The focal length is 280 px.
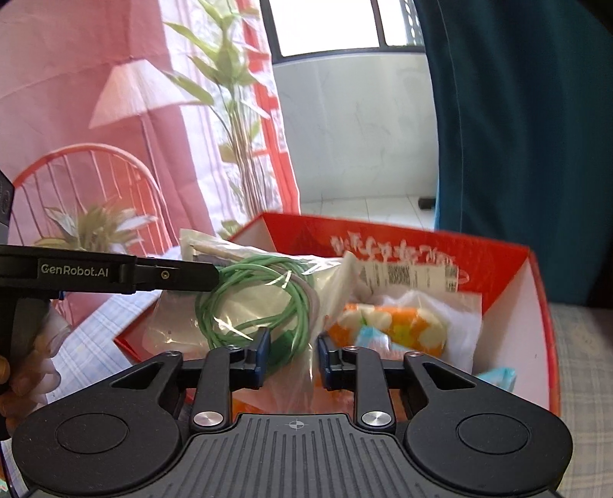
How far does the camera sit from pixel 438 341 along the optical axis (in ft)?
0.61

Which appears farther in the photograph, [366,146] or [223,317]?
[366,146]

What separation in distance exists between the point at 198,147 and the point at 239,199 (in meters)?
0.20

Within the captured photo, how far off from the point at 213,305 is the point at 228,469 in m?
0.12

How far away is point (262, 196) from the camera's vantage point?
84.1 centimetres

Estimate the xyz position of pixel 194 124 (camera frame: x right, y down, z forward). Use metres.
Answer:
(-0.229, -0.334, 0.581)

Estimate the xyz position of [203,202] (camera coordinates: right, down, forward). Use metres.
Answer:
(-0.218, -0.158, 0.664)

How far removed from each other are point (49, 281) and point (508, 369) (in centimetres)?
27.1

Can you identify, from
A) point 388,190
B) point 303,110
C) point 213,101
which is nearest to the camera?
point 213,101

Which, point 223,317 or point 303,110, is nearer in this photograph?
point 223,317

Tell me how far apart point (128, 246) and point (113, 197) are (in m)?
0.11

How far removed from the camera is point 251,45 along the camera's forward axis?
2.110 ft

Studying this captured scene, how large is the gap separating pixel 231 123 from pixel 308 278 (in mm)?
679

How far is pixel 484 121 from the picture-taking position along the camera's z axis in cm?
23.7

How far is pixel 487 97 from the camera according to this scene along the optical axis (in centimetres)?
21.8

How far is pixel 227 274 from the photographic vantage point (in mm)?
159

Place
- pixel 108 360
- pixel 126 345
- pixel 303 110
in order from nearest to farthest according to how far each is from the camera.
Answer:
pixel 126 345
pixel 108 360
pixel 303 110

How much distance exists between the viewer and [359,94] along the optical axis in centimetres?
152.5

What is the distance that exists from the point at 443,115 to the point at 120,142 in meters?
0.54

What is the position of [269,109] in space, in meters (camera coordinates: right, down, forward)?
(-0.071, -0.487, 0.784)

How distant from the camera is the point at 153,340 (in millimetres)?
167

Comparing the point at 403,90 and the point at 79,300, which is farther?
the point at 403,90

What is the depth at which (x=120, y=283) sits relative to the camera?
0.12 metres
